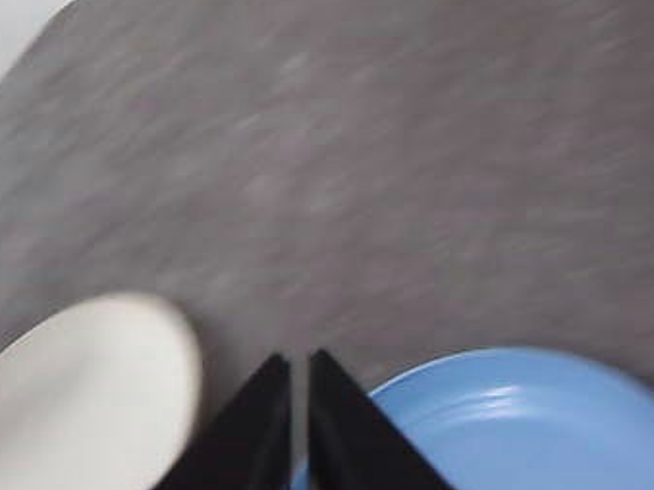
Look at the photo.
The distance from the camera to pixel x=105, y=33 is 91.2 centimeters.
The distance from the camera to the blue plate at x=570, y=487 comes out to 38.8 centimeters.
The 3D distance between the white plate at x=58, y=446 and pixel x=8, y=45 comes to 78.0 centimeters.
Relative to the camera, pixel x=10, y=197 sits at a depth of 77.0 centimeters.
